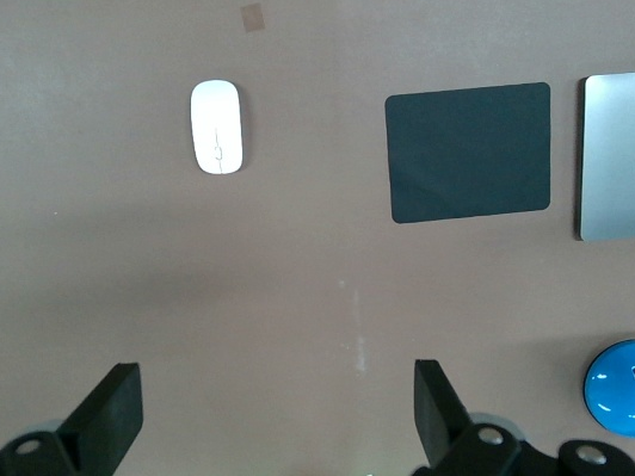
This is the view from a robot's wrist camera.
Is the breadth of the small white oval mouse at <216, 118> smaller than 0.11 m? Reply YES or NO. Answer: YES
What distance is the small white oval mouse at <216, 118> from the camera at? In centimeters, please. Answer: 56.4 cm
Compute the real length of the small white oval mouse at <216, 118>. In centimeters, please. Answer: 11.3 cm
